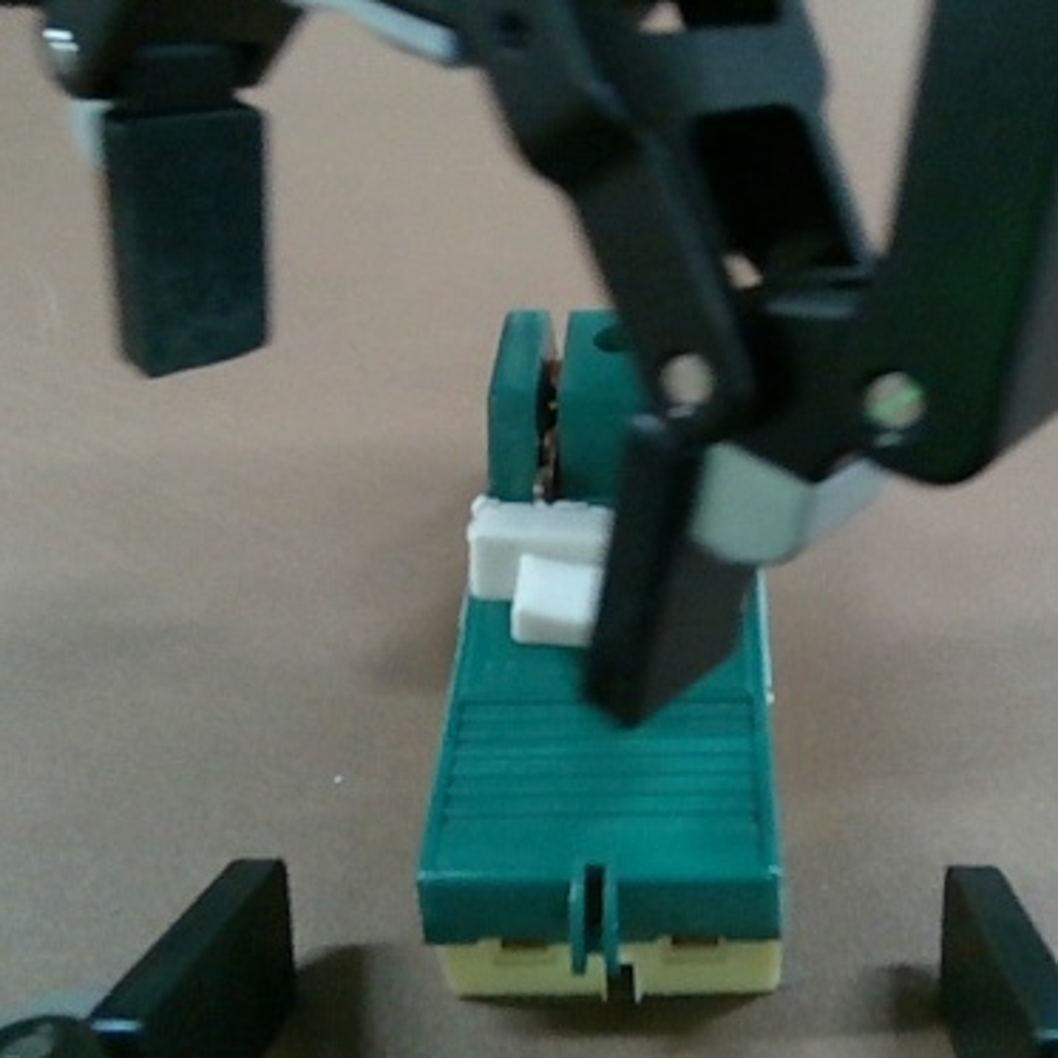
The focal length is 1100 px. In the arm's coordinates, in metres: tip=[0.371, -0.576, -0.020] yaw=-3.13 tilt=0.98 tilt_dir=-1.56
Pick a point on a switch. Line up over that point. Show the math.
Switch: at (602, 744)
Spot straight below the gripper: (620, 929)
Gap right in the image ≈ 0.000 m
Gap up in the image ≈ 0.002 m
Image right, in the arm's axes = (cos(yaw), sin(yaw)) = (cos(-3.13), sin(-3.13)) = (-1.000, -0.012)
Image up, in the arm's axes = (-sin(yaw), cos(yaw)) = (0.012, -1.000)
Move = gap right × image right + gap up × image up = 0.000 × (-1.000, -0.012) + 0.002 × (0.012, -1.000) = (0.000, -0.002) m
New position = tip + move = (0.371, -0.576) + (0.000, -0.002) = (0.371, -0.578) m
Distance to move = √(0.000² + (-0.002)²) = 0.002 m
Already lined up (within 0.02 m)? 0.002 < 0.02, so yes
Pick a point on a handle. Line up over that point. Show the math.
Handle: at (534, 565)
Spot straight below the gripper: (620, 929)
Gap right in the image ≈ -0.009 m
Gap up in the image ≈ 0.019 m
Image right, in the arm's axes = (cos(yaw), sin(yaw)) = (cos(-3.13), sin(-3.13)) = (-1.000, -0.012)
Image up, in the arm's axes = (-sin(yaw), cos(yaw)) = (0.012, -1.000)
Move = gap right × image right + gap up × image up = -0.009 × (-1.000, -0.012) + 0.019 × (0.012, -1.000) = (0.009, -0.019) m
New position = tip + move = (0.371, -0.576) + (0.009, -0.019) = (0.380, -0.595) m
Distance to move = √(0.009² + (-0.019)²) = 0.021 m
Already lined up (within 0.02 m)? 0.021 ≥ 0.02, so no
